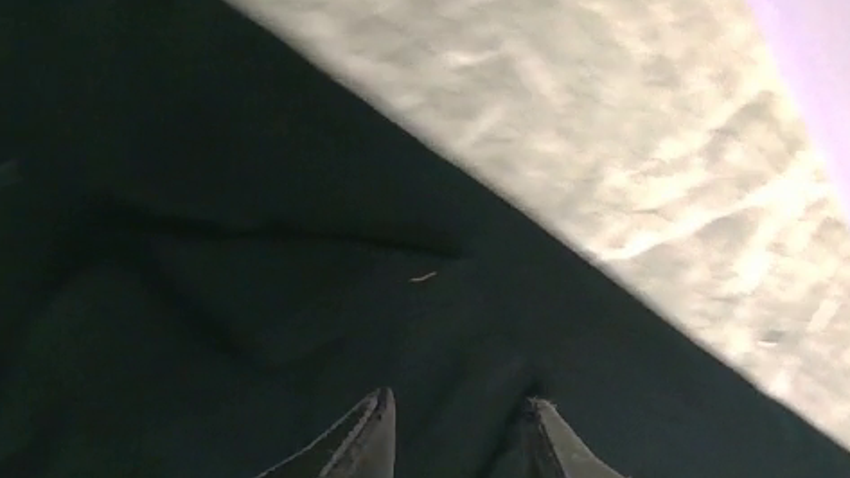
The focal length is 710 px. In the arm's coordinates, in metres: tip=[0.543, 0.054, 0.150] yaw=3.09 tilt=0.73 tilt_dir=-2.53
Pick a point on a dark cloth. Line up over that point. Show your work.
Dark cloth: at (184, 250)
Spot straight below the gripper: (264, 247)
Error right in the picture: about -0.026 m
Error up in the picture: about 0.004 m
Picture right, in the arm's axes = (cos(yaw), sin(yaw)) = (cos(3.09), sin(3.09)) = (-0.999, 0.052)
Picture up, in the arm's axes = (-sin(yaw), cos(yaw)) = (-0.052, -0.999)
Move = error right * picture right + error up * picture up = -0.026 * (-0.999, 0.052) + 0.004 * (-0.052, -0.999) = (0.026, -0.005) m
Goal = tip + move = (0.543, 0.054) + (0.026, -0.005) = (0.569, 0.049) m
Length of the move = sqrt(0.026^2 + (-0.005)^2) = 0.026 m
Lined up already (within 0.02 m)? 0.026 >= 0.02, so no
